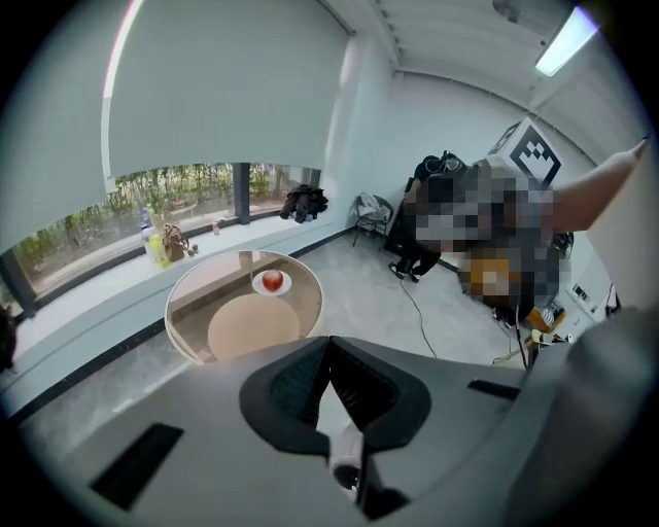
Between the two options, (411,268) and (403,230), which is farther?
(403,230)

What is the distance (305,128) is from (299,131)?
0.096 metres

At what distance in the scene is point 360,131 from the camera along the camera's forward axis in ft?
5.200

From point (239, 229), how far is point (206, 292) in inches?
30.31

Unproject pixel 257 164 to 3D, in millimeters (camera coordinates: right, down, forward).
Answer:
(-643, -885, 1183)

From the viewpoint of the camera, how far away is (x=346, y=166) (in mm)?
1703

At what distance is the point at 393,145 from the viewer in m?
2.025

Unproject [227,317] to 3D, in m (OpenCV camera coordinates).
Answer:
(-0.366, 0.195, 0.479)

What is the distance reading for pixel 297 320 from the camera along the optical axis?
52.3cm

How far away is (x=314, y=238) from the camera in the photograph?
1.850 m

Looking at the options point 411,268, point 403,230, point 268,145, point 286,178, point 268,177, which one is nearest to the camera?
point 268,145

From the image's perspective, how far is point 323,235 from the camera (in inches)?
78.92

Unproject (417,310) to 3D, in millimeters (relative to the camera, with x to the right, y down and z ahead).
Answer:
(856, 465, 1370)

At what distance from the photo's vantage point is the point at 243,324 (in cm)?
47.0

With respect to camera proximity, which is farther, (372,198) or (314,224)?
(372,198)

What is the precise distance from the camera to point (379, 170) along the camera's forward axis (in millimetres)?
2289

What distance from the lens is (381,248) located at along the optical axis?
2.411 meters

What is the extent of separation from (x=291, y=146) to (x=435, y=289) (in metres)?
2.220

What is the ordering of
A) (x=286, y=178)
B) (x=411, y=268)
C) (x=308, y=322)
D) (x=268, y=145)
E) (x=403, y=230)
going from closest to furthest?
(x=308, y=322) → (x=268, y=145) → (x=286, y=178) → (x=411, y=268) → (x=403, y=230)

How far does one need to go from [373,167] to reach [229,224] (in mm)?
2323

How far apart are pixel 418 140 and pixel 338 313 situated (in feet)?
8.861

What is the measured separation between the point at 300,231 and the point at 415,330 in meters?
1.407
